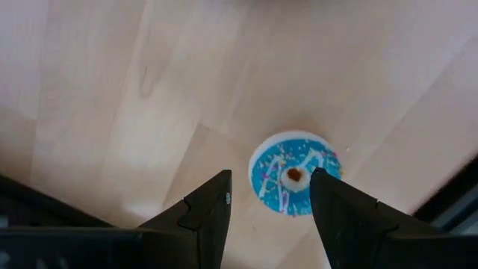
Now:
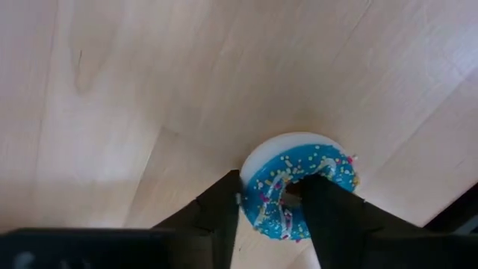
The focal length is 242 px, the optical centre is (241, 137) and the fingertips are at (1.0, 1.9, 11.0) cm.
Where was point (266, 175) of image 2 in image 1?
[265, 158]
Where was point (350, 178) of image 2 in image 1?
[336, 169]
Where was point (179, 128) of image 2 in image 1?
[211, 123]
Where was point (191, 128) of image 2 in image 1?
[219, 124]
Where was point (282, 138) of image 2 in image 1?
[282, 134]
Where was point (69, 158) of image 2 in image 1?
[130, 147]
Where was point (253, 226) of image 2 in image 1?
[258, 198]
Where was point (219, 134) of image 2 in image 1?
[239, 128]
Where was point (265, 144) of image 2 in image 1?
[270, 138]
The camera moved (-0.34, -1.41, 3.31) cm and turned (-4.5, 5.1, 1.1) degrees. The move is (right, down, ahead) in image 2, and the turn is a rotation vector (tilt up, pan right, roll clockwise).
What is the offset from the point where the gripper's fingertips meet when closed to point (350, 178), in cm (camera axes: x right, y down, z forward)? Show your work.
Same point in image 1: (336, 169)
Lens distortion: small
With the camera's turn undone = (336, 169) rotated by (4.5, -5.1, -1.1) degrees = (312, 148)
Disparity in x = 312 - 350 = -38 px
Pixels from centre = 312 - 241 = 71 px
Depth = (focal length * move right - pixels from centre * move ahead) / disparity = (242 * (-0.34) - 71 * 3.31) / (-38) = (-82.28 - 235.01) / (-38) = -317.29 / (-38) = 8.3 cm
Right of the camera = (x - centre x) * depth / focal length = (350 - 241) * 8.3 / 242 = 3.7 cm
Down from the camera = (y - centre y) * depth / focal length = (178 - 137) * 8.3 / 242 = 1.4 cm
From the fingertips = (right, down, depth) - fingertips = (3.7, 1.4, 8.3) - (1.0, 1.9, 11.0) = (2.7, -0.5, -2.7) cm
Between the fingers? maybe
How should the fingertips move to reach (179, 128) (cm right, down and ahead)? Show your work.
Same point in image 1: (211, 123)
Lens distortion: small
With the camera's turn undone = (211, 123) rotated by (4.5, -5.1, -1.1) degrees = (188, 104)
Disparity in y = 104 - 128 = -24 px
Pixels from centre = 104 - 137 = -33 px
Depth = (focal length * move down - pixels from centre * move ahead) / disparity = (242 * (-1.41) - (-33) * 3.31) / (-24) = (-341.22 - (-109.23)) / (-24) = -231.99 / (-24) = 9.7 cm
Right of the camera = (x - centre x) * depth / focal length = (179 - 241) * 9.7 / 242 = -2.5 cm
Down from the camera = (y - centre y) * depth / focal length = (128 - 137) * 9.7 / 242 = -0.4 cm
From the fingertips = (right, down, depth) - fingertips = (-2.5, -0.4, 9.7) - (1.0, 1.9, 11.0) = (-3.5, -2.3, -1.3) cm
Between the fingers? no
